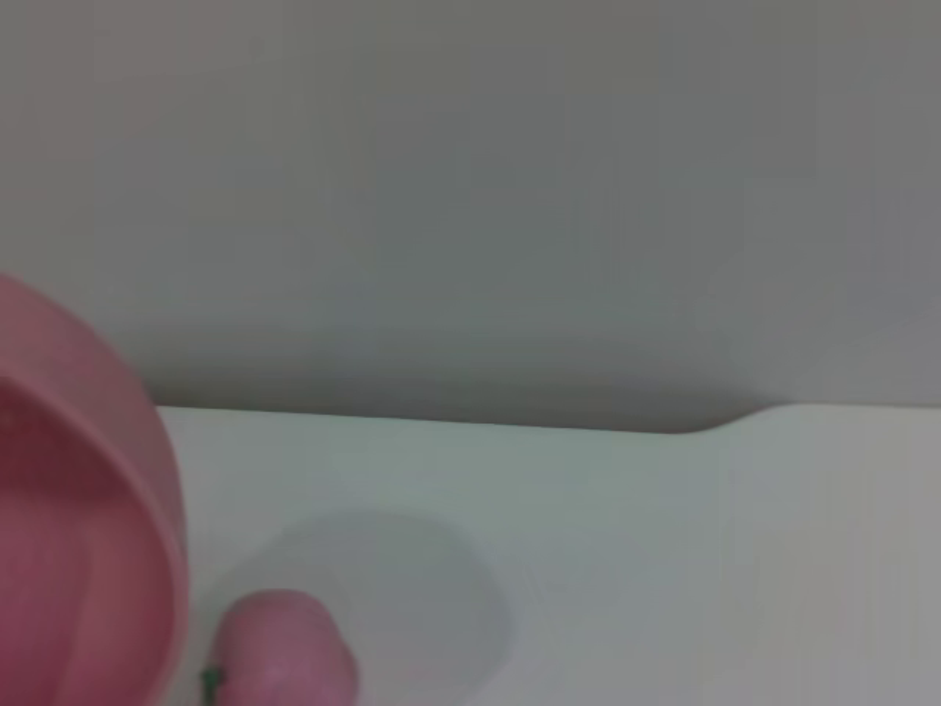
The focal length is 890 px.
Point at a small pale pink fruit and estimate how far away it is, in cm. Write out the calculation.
Pixel: (280, 655)
Edges: (213, 647), (347, 647)
Size in pixels = 347 − 213 = 134 px
Actual size ≈ 5.0 cm
Depth = focal length × actual size ÷ size in pixels = 890 × 5.0 ÷ 134 = 33.2 cm
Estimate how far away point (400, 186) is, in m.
0.390
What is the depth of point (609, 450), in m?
0.433
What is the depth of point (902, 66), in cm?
31.0
